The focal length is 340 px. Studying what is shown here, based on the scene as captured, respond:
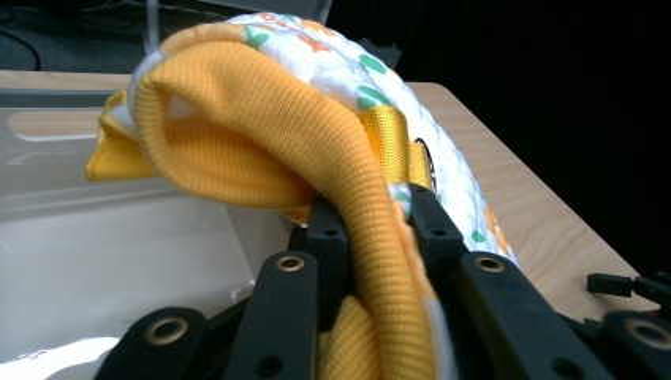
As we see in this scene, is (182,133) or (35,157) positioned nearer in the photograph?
(182,133)

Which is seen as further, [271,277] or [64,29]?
[64,29]

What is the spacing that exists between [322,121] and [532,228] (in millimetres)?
450

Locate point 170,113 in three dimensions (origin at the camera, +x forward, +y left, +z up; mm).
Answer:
(95, 46, 21)

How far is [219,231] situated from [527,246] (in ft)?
1.184

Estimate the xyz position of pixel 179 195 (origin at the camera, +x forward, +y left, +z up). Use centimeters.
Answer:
(28.9, 13.2, -0.4)

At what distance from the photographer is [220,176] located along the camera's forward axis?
10.0 centimetres

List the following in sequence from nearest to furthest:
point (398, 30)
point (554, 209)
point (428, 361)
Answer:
point (428, 361) < point (554, 209) < point (398, 30)

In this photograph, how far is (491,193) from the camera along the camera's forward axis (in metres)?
0.468

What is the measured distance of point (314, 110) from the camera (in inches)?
3.36

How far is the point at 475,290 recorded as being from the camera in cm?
6.2

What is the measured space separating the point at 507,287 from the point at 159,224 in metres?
0.265

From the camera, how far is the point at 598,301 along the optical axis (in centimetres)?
39.5

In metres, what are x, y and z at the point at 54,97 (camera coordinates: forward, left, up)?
(0.211, 0.174, 0.058)

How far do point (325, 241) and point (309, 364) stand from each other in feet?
0.102

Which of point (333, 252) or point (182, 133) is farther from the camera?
point (182, 133)

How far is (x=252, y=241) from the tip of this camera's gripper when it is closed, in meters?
0.181

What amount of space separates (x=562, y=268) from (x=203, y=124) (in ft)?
1.501

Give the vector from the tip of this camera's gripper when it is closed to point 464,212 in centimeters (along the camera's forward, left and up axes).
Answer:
(1.0, -3.7, -0.1)

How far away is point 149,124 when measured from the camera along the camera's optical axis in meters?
0.090

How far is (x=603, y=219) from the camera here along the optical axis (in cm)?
84.2

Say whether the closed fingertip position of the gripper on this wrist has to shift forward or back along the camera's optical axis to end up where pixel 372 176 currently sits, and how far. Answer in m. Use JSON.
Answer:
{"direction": "back", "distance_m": 0.031}

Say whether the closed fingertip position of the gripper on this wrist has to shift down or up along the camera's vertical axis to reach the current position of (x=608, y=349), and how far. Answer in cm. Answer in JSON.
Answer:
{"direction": "down", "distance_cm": 1.9}

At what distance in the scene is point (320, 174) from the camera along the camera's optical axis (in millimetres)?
89

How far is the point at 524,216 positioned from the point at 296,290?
18.72 inches

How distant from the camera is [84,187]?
0.856 feet

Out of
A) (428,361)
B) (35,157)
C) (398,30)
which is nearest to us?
(428,361)
